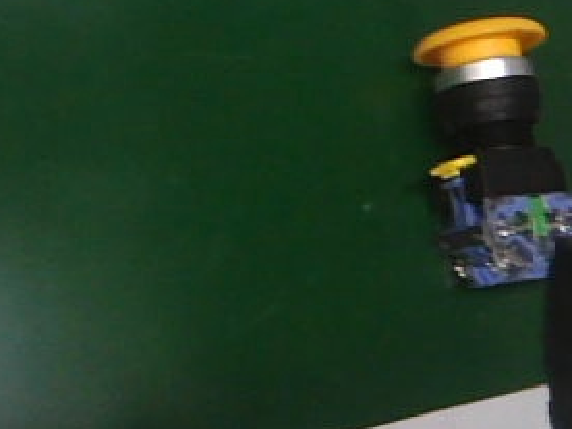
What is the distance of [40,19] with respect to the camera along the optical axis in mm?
284

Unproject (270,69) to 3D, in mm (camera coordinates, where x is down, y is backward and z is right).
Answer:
(-44, -308, -5)

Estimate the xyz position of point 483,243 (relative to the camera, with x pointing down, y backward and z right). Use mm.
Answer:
(8, -311, 58)

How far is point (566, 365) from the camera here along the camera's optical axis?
10.7cm

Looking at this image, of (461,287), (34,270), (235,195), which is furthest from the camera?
(461,287)

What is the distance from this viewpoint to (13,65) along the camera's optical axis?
0.912ft

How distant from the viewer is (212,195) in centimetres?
29.1

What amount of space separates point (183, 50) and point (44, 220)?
2.63 inches

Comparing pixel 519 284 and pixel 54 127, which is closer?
pixel 54 127

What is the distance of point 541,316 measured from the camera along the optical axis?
1.050 ft

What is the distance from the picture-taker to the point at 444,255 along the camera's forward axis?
314mm

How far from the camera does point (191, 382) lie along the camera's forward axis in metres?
0.276

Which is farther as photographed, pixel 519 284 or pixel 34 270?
pixel 519 284

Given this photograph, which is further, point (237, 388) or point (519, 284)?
point (519, 284)

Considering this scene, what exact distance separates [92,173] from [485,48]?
12.8 cm

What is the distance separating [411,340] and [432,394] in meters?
0.016

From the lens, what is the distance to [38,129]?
27.7cm

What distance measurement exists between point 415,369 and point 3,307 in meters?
0.118

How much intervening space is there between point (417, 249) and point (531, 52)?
8.0 cm

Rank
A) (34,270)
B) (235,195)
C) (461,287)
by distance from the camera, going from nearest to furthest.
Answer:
(34,270)
(235,195)
(461,287)

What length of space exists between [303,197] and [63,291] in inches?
2.99

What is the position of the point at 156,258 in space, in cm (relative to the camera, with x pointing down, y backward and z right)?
(1.2, -28.1, -3.6)

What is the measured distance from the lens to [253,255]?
292 mm
